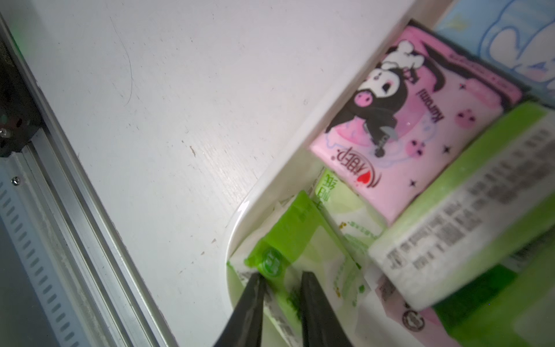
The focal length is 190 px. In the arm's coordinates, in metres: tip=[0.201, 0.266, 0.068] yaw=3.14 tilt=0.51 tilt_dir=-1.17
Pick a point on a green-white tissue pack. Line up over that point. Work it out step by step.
Green-white tissue pack: pixel (300, 240)
Spot straight below the gripper: (279, 283)
Gap right in the image ≈ 0.010 m
Gap up in the image ≈ 0.019 m
Image right, in the arm's axes = (cos(yaw), sin(yaw)) = (cos(3.14), sin(3.14)) = (-1.000, 0.002)
Image up, in the arm's axes = (-sin(yaw), cos(yaw)) = (-0.002, -1.000)
Move = gap right × image right + gap up × image up = 0.010 × (-1.000, 0.002) + 0.019 × (-0.002, -1.000) = (-0.010, -0.019) m
Target = tip + move = (0.201, 0.266) + (-0.010, -0.019) = (0.191, 0.247) m
Length of the move = √((-0.010)² + (-0.019)²) = 0.021 m
Lined up already (within 0.02 m)? 0.021 ≥ 0.02, so no
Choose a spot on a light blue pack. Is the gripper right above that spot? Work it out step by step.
Light blue pack: pixel (495, 38)
Spot straight below the gripper: (279, 283)
Gap right in the image ≈ 0.089 m
Gap up in the image ≈ 0.102 m
Image right, in the arm's axes = (cos(yaw), sin(yaw)) = (cos(3.14), sin(3.14)) = (-1.000, 0.002)
Image up, in the arm's axes = (-sin(yaw), cos(yaw)) = (-0.002, -1.000)
Move = gap right × image right + gap up × image up = 0.089 × (-1.000, 0.002) + 0.102 × (-0.002, -1.000) = (-0.089, -0.102) m
Target = tip + move = (0.201, 0.266) + (-0.089, -0.102) = (0.112, 0.164) m
Length of the move = √((-0.089)² + (-0.102)²) = 0.135 m
Lined up (within 0.02 m)? 0.135 ≥ 0.02, so no
